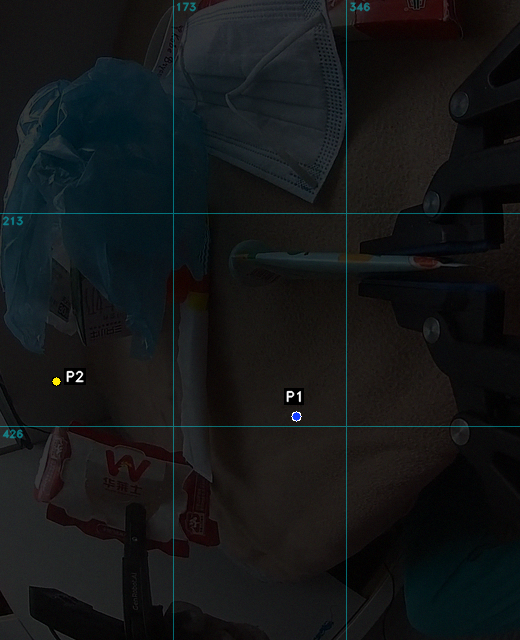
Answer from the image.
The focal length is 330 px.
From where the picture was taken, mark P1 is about 18.2 cm away.
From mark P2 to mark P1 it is 48.1 cm.
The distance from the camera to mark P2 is 48.1 cm.
